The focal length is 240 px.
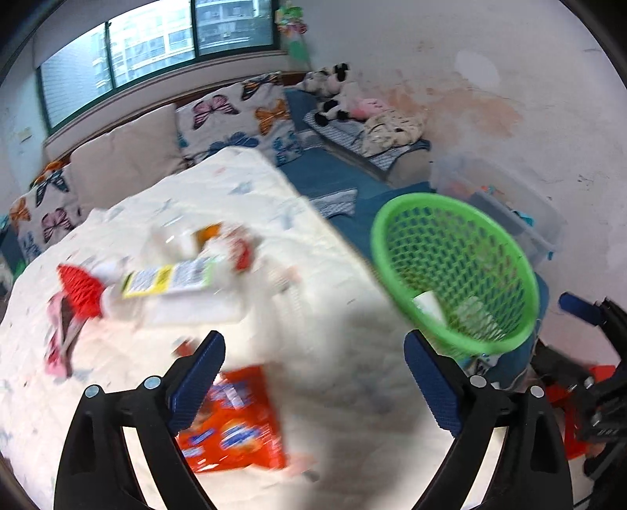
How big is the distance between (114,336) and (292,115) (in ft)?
4.237

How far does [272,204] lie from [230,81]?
174.3cm

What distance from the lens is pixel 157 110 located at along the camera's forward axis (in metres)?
0.725

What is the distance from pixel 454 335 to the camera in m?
0.198

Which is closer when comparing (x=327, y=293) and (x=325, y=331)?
(x=325, y=331)

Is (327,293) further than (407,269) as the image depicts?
No

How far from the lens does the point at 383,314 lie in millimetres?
222

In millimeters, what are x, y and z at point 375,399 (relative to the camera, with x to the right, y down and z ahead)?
(51, 107, 170)

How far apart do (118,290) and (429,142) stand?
1.148 metres

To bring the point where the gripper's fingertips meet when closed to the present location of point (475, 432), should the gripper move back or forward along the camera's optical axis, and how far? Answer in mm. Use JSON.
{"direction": "back", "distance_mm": 88}

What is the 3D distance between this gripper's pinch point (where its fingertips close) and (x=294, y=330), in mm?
89

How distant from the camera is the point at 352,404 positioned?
16.9 cm

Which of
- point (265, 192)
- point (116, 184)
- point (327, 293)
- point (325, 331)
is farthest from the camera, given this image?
point (116, 184)

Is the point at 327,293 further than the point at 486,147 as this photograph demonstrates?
No

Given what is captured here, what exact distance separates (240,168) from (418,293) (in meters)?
0.460

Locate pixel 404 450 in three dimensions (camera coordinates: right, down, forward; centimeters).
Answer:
(7.2, 14.4, 13.9)

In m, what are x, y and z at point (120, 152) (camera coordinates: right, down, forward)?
(-0.838, -0.499, 0.709)

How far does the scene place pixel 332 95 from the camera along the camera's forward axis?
1.047 m

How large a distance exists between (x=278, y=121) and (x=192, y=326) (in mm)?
1115

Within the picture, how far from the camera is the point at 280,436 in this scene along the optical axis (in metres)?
0.149

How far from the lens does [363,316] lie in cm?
22.1

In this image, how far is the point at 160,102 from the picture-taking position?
45.72 inches

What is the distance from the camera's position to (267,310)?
22.9 cm

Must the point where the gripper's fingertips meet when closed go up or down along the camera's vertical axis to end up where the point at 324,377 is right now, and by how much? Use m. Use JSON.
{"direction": "down", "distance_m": 0.057}

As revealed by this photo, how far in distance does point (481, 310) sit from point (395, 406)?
1.013 feet

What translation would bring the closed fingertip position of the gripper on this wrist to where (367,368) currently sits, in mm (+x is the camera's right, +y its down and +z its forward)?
(47, 51, 57)

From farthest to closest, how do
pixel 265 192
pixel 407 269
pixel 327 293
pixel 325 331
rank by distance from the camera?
pixel 407 269
pixel 265 192
pixel 327 293
pixel 325 331
